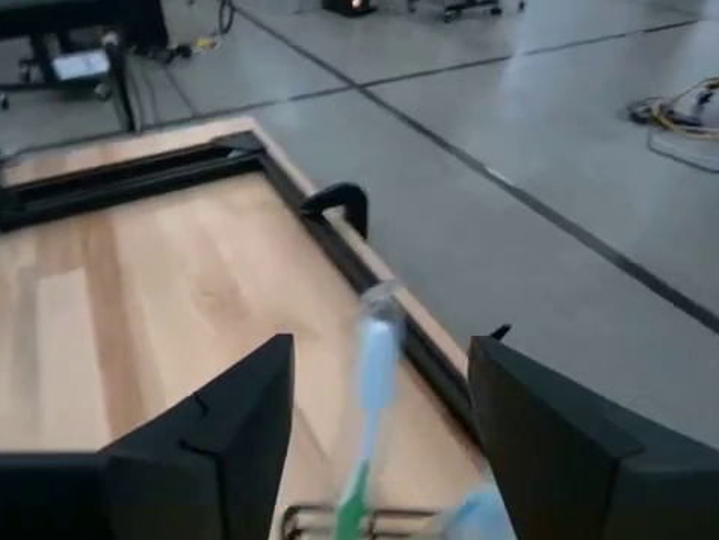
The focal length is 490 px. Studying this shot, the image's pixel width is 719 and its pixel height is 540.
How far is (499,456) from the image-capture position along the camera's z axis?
0.091 meters

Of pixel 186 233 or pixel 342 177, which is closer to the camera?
pixel 186 233

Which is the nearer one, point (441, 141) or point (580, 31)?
point (441, 141)

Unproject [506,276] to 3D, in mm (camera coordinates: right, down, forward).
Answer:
(536, 22, 1822)

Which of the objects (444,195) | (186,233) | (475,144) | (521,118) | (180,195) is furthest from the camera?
(521,118)

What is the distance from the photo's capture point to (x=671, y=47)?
3908mm

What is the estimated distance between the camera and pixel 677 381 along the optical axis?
1.470 meters

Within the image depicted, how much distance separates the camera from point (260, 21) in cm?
447.5

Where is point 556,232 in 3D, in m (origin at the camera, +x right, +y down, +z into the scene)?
(0.804, -0.155, 2.046)

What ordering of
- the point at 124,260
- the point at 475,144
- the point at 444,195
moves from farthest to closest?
the point at 475,144 → the point at 444,195 → the point at 124,260

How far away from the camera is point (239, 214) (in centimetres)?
56.0

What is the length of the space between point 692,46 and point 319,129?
321.5cm

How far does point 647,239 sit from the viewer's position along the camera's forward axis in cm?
201.4

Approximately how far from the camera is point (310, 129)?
9.010 feet

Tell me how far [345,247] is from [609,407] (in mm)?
427

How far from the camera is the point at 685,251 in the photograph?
6.421 ft

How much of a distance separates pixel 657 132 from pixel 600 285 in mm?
1511

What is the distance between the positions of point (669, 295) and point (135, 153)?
1797 millimetres

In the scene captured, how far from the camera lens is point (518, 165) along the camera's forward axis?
97.41 inches

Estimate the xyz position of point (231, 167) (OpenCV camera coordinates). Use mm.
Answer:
(-164, -131, 619)

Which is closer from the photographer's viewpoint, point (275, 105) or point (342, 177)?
point (342, 177)

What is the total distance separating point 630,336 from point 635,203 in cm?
87.0

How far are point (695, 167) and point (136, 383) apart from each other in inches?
112.70
